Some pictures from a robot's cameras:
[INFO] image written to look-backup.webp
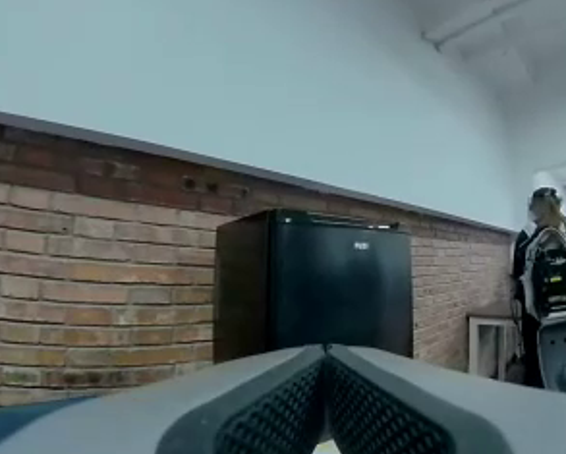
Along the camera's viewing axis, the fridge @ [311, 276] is 0.59m out.
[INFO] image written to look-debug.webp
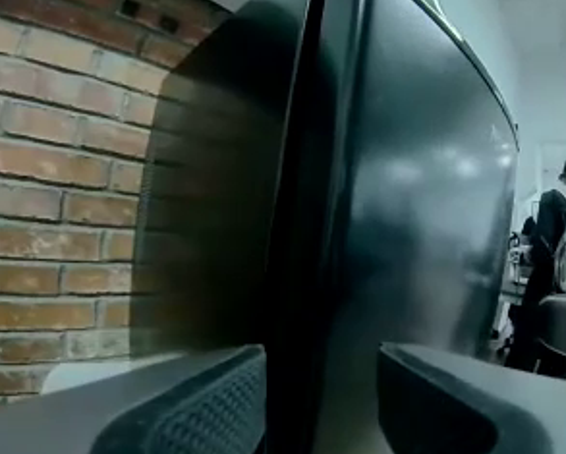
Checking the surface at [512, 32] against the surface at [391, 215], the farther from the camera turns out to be the surface at [512, 32].
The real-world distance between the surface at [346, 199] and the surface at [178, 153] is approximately 0.22m.
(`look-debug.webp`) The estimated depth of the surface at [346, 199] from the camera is 0.13m.
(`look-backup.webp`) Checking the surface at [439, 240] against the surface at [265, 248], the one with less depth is the surface at [265, 248].
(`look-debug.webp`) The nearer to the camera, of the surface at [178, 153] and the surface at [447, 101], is the surface at [447, 101].
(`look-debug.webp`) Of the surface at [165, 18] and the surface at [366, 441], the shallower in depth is the surface at [366, 441].
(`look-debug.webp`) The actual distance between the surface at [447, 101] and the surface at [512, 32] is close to 3.28m.
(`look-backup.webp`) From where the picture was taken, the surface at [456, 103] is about 1.91m away.
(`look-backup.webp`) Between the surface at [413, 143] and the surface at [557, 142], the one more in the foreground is the surface at [413, 143].
